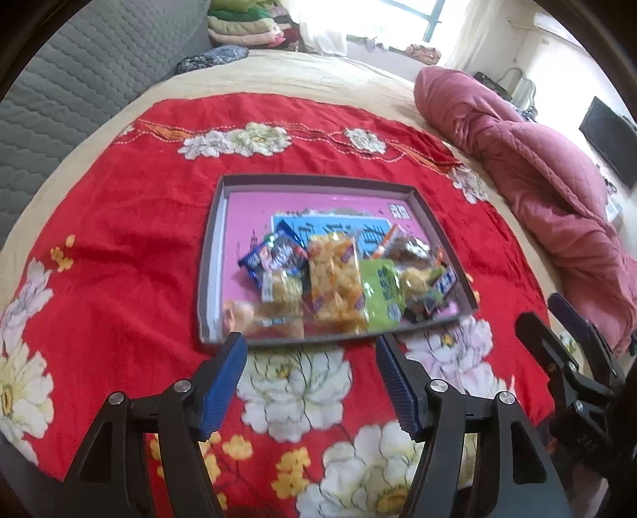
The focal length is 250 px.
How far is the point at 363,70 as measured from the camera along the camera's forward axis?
1.052 metres

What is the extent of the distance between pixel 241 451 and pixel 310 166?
1.279 ft

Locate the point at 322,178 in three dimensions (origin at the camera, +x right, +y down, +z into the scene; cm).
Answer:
(1.3, -13.3, 33.1)

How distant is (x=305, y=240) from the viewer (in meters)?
0.292

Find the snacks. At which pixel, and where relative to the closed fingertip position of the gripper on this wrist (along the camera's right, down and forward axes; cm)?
(339,279), offset (2.2, -2.9, 8.4)

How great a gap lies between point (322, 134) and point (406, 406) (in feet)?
1.594

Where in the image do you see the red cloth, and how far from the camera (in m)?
(120, 239), 0.227 m

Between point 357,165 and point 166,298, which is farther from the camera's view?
point 357,165

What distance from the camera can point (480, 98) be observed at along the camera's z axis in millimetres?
482

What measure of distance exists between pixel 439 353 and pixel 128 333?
1.057 feet

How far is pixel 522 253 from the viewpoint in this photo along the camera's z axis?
0.372 metres

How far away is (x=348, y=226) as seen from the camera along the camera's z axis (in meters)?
0.319

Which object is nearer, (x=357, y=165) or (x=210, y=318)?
(x=210, y=318)

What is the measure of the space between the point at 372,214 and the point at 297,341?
226 mm

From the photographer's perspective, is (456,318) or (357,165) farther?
(357,165)

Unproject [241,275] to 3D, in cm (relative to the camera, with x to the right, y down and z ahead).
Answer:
(-7.5, 0.2, 24.9)

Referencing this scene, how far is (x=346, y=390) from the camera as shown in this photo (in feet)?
0.669

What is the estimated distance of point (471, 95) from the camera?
19.06 inches

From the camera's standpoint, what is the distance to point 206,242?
0.772 feet
